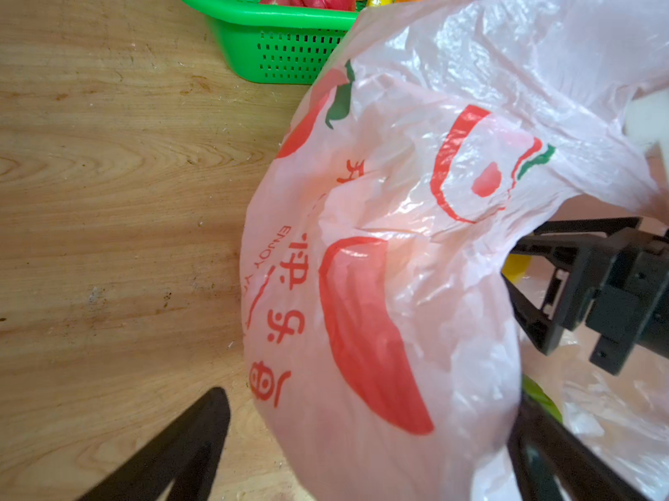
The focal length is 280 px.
Prompt: What's the distance to the surface at (x=64, y=150) from the camera position? Measure in metres. Return JSON.
Response: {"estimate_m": 0.259}

Prompt: Looking at this photo, what's the depth of the surface at (x=453, y=31)? Measure in metres. Return JSON.
Response: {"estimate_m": 0.105}

Prompt: How much distance separates the camera from the surface at (x=380, y=79)? Measure in metres. Return JSON.
Response: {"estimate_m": 0.111}

Prompt: How far away from the viewer does the surface at (x=604, y=254) sit? Measure in metres. Return JSON.
Response: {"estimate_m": 0.121}

Prompt: For the surface at (x=538, y=162) and the surface at (x=152, y=481), how much farther from the camera is the first? Measure in metres. Return JSON.
Response: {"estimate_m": 0.034}

Prompt: Can you tell how far the surface at (x=249, y=446) is from the camera? Measure in metres. Return JSON.
Response: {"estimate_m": 0.217}

